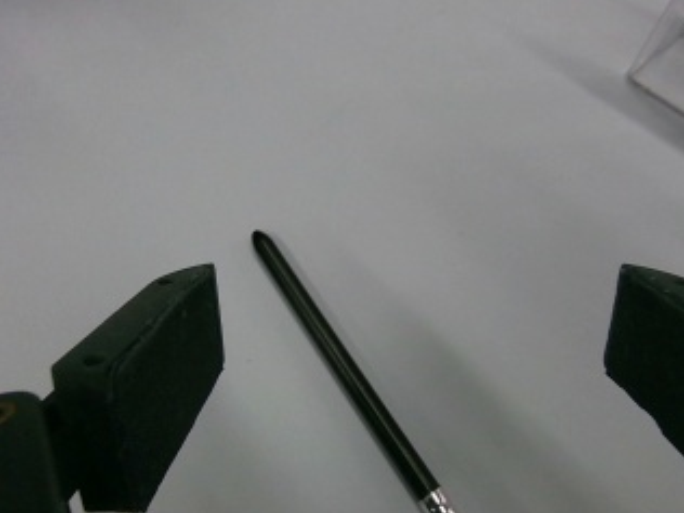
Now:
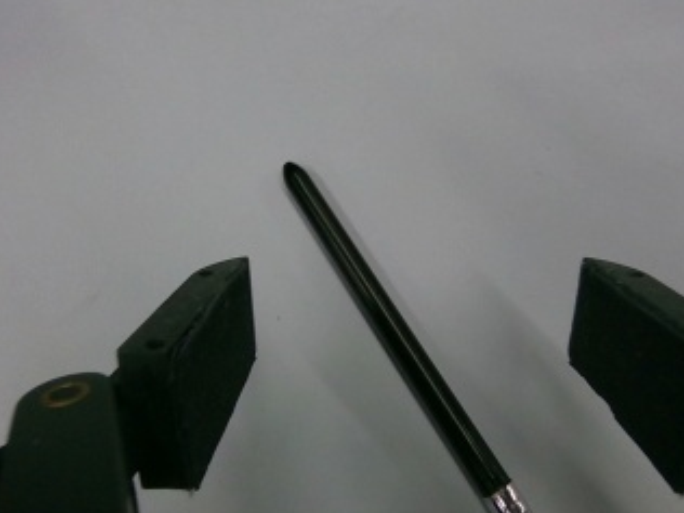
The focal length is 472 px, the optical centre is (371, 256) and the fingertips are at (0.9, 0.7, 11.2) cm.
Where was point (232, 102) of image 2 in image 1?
[208, 180]
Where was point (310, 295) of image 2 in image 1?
[277, 343]
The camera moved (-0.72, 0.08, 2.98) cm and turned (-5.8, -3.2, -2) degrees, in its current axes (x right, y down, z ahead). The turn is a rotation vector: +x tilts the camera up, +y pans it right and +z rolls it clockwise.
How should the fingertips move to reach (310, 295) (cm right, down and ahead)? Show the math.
Match in image 1: (277, 343)
Lens distortion: small
Corrected for the turn = (277, 343) rotated by (5.8, 3.2, 2) degrees = (303, 291)
Shift in x = 303 - 310 = -7 px, too small to triangulate
Estimated depth ≈ 12.9 cm
Right of the camera = (x - centre x) × depth / focal length = (310 - 371) × 12.9 / 472 = -1.7 cm
Down from the camera = (y - centre y) × depth / focal length = (295 - 256) × 12.9 / 472 = 1.1 cm
From the fingertips = (right, down, depth) - fingertips = (-1.7, 1.1, 12.9) - (0.9, 0.7, 11.2) = (-2.6, 0.4, 1.7) cm
Between the fingers? maybe
